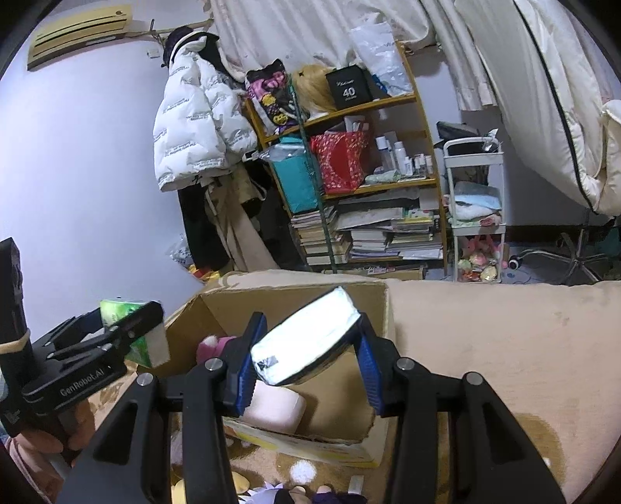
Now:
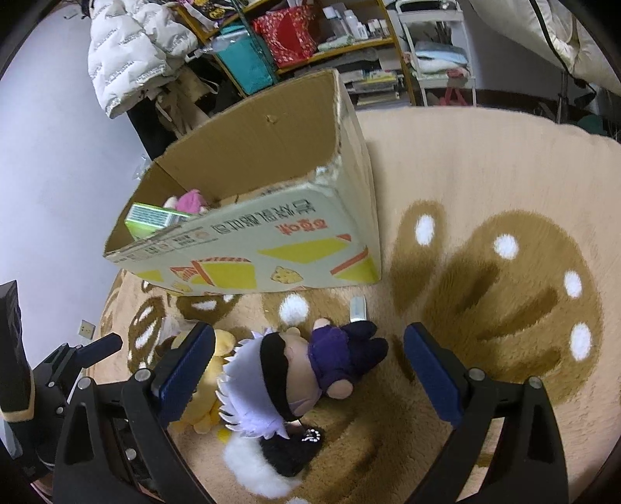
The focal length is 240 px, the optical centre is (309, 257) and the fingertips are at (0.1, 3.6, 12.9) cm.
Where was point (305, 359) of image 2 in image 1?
out of view
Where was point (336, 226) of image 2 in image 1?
[355, 455]
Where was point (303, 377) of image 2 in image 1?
out of view
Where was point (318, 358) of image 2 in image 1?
out of view
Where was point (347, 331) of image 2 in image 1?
[342, 500]
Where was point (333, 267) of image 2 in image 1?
[343, 461]
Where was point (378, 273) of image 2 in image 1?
[378, 464]
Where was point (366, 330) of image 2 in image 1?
[357, 502]
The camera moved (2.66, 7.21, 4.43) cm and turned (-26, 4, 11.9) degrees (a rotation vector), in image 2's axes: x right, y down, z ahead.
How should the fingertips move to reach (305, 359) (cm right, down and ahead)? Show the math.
In image 1: out of view, so can't triangulate
Depth: about 13.5 cm
Right of the camera: about -0.2 cm
Down from the camera: about 6.1 cm
Offset = (right, down, depth) - fingertips = (-0.2, 6.1, 13.5) - (0.1, 3.6, 12.9) = (-0.3, 2.5, 0.6) cm
Is that point where the fingertips would close? no
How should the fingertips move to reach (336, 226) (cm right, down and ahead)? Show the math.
In image 1: (355, 455)
Lens distortion: too large to triangulate
Depth: about 11.4 cm
Right of the camera = (x - centre x) * depth / focal length = (336 - 309) * 11.4 / 240 = 1.3 cm
Down from the camera = (y - centre y) * depth / focal length = (226 - 257) * 11.4 / 240 = -1.5 cm
Offset = (right, down, depth) - fingertips = (1.3, -1.5, 11.4) - (0.1, 3.6, 12.9) = (1.2, -5.1, -1.5) cm
Is that point where the fingertips would close? no
